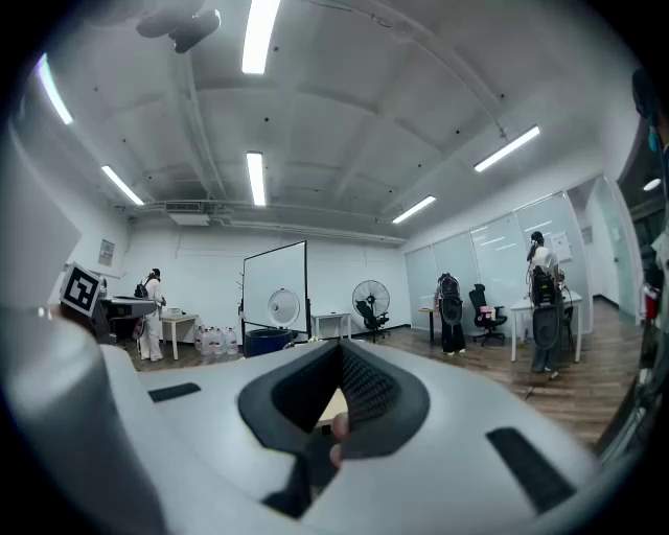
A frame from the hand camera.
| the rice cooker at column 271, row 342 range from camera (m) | 0.72 |
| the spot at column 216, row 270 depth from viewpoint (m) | 3.08 |
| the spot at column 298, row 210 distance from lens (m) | 3.99 |
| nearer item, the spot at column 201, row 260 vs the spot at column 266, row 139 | spot at column 266, row 139 |
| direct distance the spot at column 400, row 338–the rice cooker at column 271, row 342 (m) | 3.60 |
